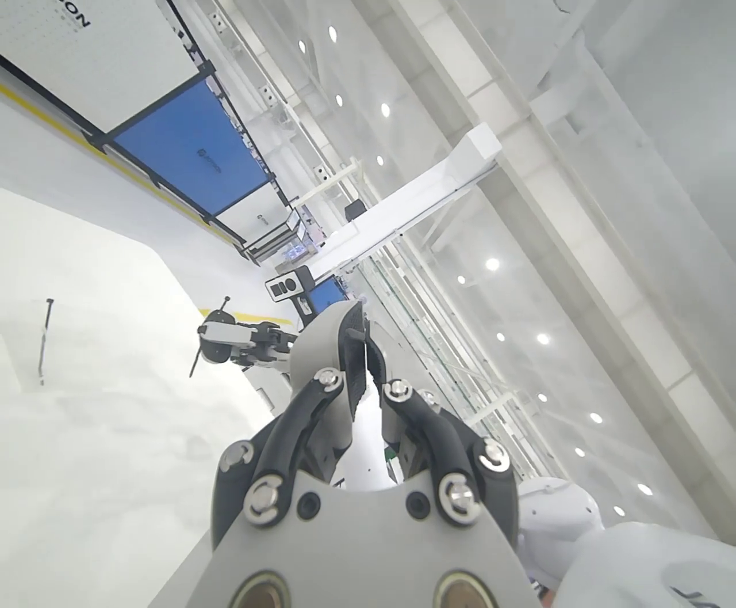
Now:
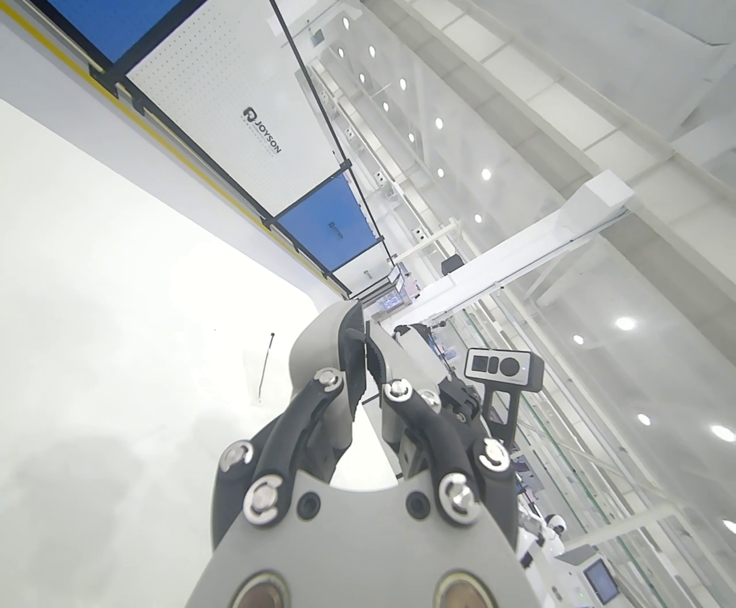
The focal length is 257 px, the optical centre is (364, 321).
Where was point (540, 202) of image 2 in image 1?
[433, 148]
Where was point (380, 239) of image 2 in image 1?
[271, 177]
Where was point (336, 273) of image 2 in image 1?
[220, 217]
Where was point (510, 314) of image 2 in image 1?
[409, 259]
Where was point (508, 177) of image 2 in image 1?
[403, 116]
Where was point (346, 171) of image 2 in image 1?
[209, 78]
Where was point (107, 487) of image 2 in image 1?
out of view
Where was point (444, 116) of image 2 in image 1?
[337, 26]
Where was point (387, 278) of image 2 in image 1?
[286, 225]
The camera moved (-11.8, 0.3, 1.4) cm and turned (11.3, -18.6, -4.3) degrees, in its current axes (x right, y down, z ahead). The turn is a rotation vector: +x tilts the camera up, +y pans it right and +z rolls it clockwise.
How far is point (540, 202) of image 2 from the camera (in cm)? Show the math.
Same point in image 1: (433, 148)
Lens distortion: small
With the camera's turn undone = (433, 148) rotated by (-11.3, 18.6, 4.3) degrees = (533, 203)
Shift in x = 533 - 540 = -7 px, too small to triangulate
Depth by eye ~ 369.4 cm
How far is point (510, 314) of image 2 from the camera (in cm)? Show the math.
Same point in image 1: (409, 259)
Lens distortion: small
With the camera's turn undone = (409, 259) rotated by (-11.3, 18.6, 4.3) degrees = (504, 314)
Shift in x = 504 - 510 = -6 px, too small to triangulate
Depth by eye ~ 488.5 cm
